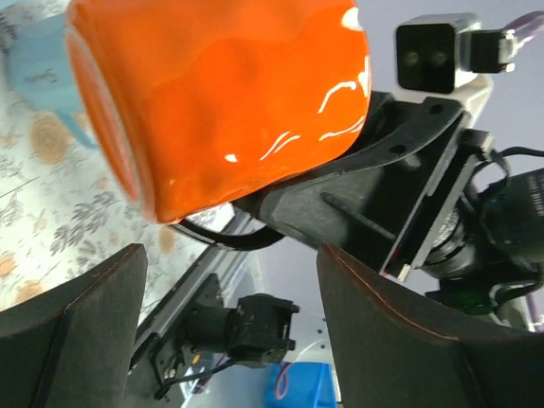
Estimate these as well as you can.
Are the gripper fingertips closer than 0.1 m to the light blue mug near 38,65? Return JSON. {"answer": false}
